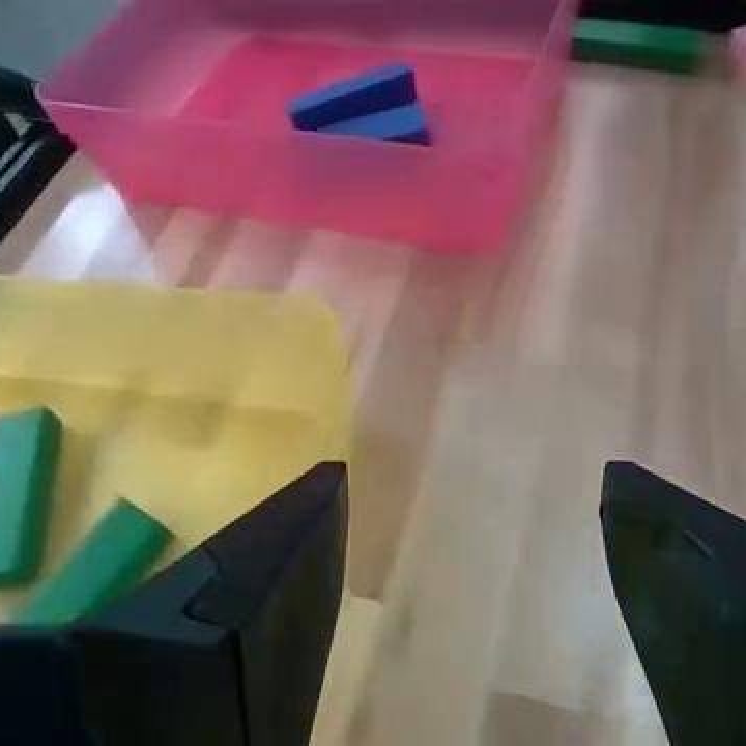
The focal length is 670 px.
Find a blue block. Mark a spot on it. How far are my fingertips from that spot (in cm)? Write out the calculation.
Where the fingertips would meet: pixel (483, 497), depth ~ 11.0 cm
Blue block: pixel (382, 90), depth ~ 38.0 cm
Ahead = object depth - fingertip depth = 38.0 - 11.0 = 27.0 cm
Right of the fingertips ~ -3.2 cm
Down from the fingertips ~ -18.3 cm
Straight-line distance = sqrt(ahead**2 + right**2 + down**2) = sqrt(27.0**2 + (-3.2)**2 + (-18.3)**2) = 32.8 cm
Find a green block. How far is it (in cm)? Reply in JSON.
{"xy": [13, 496], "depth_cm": 26.4}
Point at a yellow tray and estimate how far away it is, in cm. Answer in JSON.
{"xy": [189, 380], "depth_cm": 29.9}
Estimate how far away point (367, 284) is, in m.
0.331
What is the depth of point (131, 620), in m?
0.059
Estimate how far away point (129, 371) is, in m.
0.302
